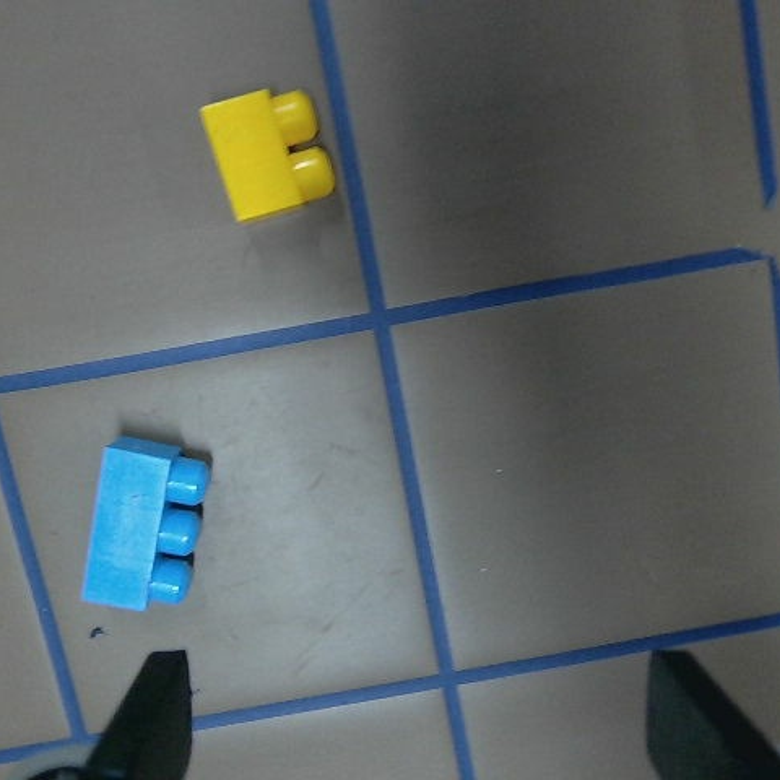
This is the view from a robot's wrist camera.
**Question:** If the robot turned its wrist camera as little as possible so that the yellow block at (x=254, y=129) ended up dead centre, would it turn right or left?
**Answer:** left

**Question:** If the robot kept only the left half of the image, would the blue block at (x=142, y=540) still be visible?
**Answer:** yes

